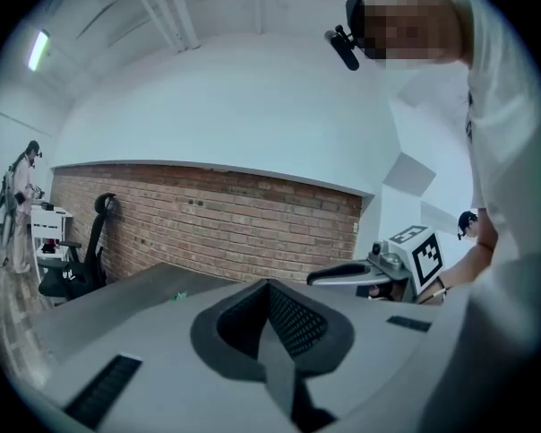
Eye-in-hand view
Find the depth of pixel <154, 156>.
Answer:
roughly 66.1 cm
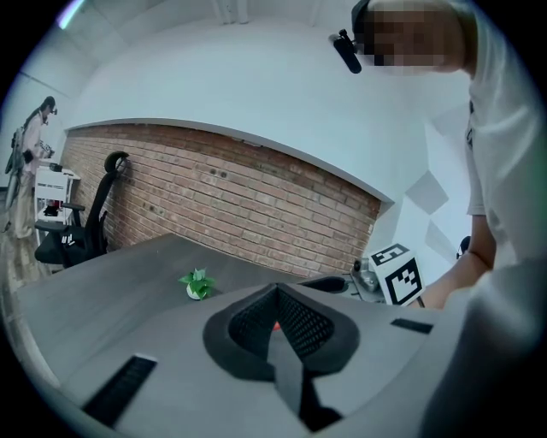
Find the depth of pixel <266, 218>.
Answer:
roughly 74.8 cm
